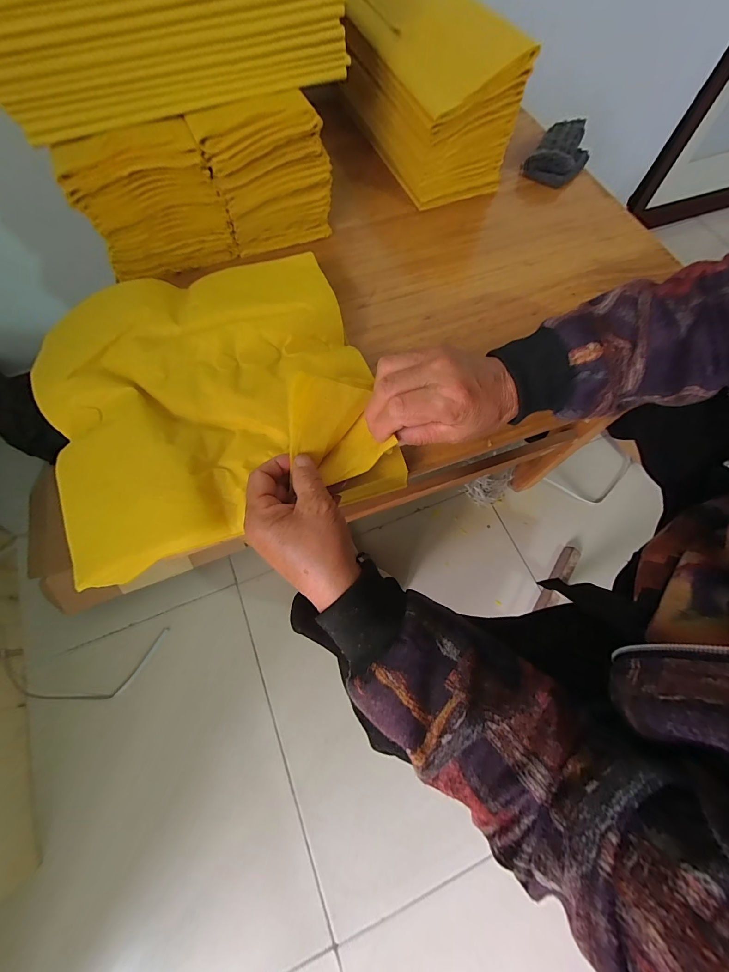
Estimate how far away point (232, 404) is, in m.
0.280
